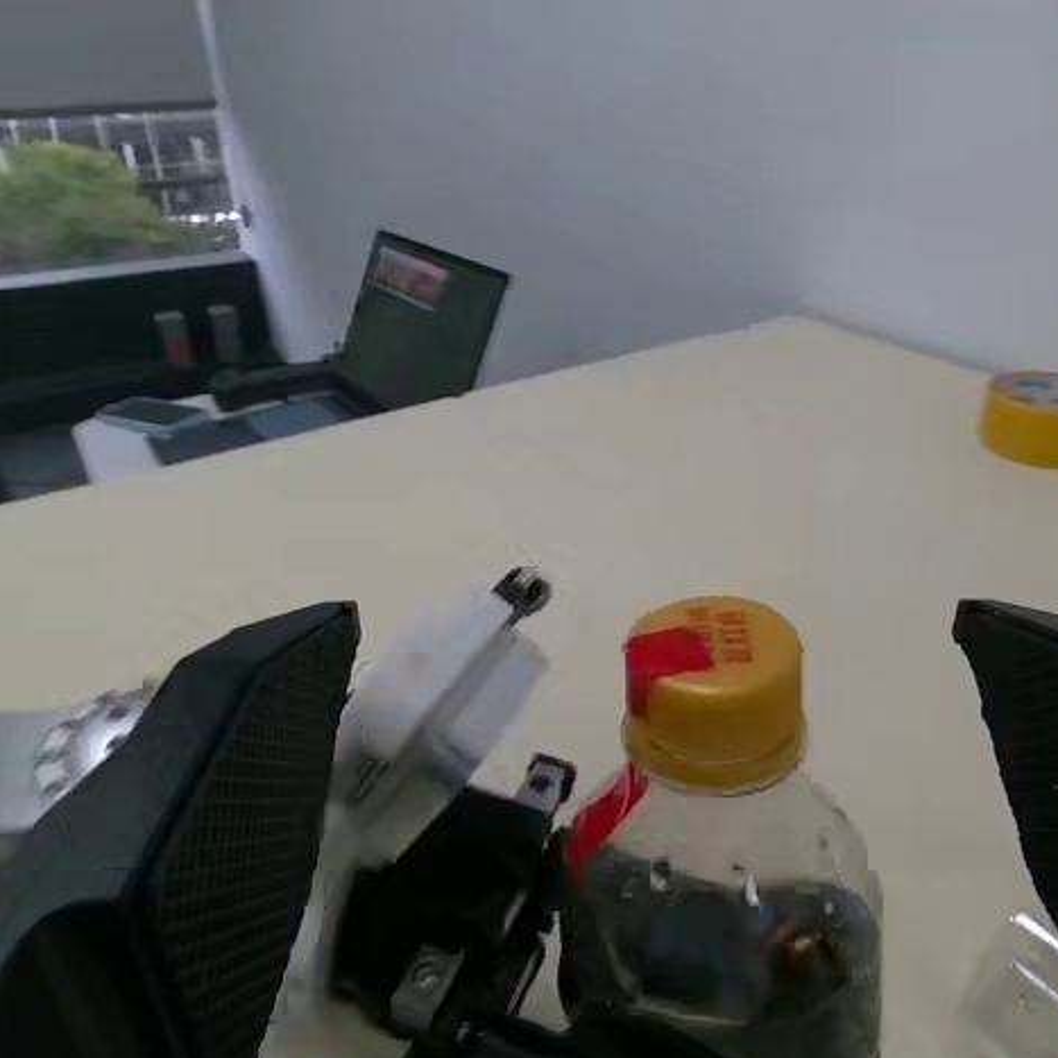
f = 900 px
Does the orange-yellow cap fit in 6 centimetres of space side to side? Write 1 for yes and 0 for no.
1
